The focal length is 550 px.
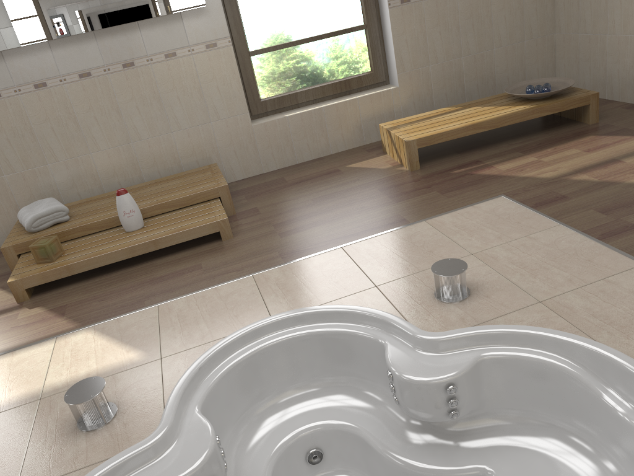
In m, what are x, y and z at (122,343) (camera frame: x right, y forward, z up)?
(-0.89, 2.52, -0.48)

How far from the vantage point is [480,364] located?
2.03m

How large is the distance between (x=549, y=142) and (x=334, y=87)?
175 cm

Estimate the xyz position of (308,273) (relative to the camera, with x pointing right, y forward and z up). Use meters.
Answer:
(-0.05, 2.78, -0.18)

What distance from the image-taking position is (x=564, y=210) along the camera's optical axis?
2.84 metres

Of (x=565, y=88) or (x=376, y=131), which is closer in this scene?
(x=565, y=88)

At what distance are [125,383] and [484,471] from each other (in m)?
1.43

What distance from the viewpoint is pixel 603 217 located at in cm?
270

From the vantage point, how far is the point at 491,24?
4.59 m

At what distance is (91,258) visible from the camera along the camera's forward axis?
3.17m

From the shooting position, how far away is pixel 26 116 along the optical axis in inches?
151

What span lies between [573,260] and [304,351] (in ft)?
4.08

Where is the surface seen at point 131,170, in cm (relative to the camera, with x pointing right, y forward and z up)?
(-141, 417, 51)

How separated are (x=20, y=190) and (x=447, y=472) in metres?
3.51

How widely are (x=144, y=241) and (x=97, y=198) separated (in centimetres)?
97

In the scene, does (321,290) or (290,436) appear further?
(321,290)

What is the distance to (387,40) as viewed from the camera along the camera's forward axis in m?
4.49

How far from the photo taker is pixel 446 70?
4619mm

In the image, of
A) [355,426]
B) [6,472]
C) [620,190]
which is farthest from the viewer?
[620,190]

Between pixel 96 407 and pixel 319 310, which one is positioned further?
pixel 319 310

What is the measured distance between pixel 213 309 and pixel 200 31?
7.52ft

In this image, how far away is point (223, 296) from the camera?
2727 millimetres

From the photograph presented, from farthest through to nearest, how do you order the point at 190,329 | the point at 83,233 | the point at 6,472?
the point at 83,233 → the point at 190,329 → the point at 6,472
